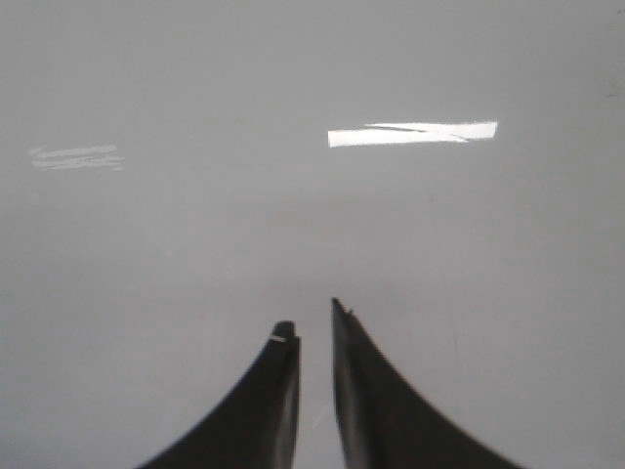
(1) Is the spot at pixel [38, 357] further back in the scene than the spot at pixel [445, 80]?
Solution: yes
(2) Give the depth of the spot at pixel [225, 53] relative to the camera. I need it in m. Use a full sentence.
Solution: Looking through the camera, the spot at pixel [225, 53] is about 0.386 m away.
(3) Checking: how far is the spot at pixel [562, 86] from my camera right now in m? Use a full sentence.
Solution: The spot at pixel [562, 86] is at a depth of 0.359 m.
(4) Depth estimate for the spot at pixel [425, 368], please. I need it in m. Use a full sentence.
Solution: In camera coordinates, the spot at pixel [425, 368] has a depth of 0.390 m.
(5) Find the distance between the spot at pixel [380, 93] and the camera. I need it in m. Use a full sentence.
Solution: The spot at pixel [380, 93] sits 0.375 m from the camera.
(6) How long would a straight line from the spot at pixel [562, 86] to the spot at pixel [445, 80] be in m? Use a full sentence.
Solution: Measured in 3D, the distance from the spot at pixel [562, 86] to the spot at pixel [445, 80] is 0.084 m.
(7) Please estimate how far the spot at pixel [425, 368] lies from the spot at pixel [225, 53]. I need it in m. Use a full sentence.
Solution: In the real scene, the spot at pixel [425, 368] and the spot at pixel [225, 53] are separated by 0.300 m, point to point.
